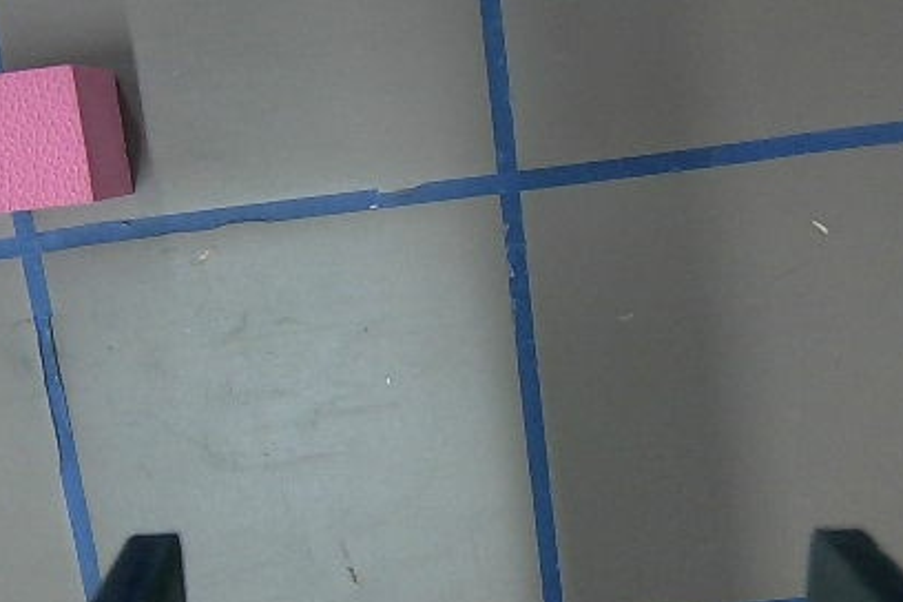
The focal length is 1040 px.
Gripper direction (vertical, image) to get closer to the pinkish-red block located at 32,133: up.
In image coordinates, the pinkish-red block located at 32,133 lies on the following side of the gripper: left.
